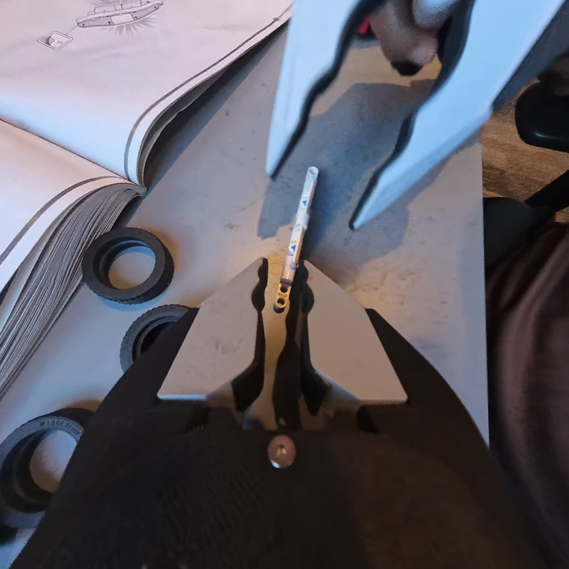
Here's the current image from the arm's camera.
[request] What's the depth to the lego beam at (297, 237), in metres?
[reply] 0.141 metres
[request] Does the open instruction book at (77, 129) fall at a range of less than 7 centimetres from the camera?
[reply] no
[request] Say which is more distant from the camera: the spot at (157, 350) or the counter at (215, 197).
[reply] the counter at (215, 197)
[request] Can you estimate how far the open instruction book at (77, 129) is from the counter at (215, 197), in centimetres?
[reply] 8.3 centimetres
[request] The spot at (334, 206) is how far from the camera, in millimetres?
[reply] 173 millimetres
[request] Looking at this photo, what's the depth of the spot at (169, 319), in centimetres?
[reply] 12.1 centimetres
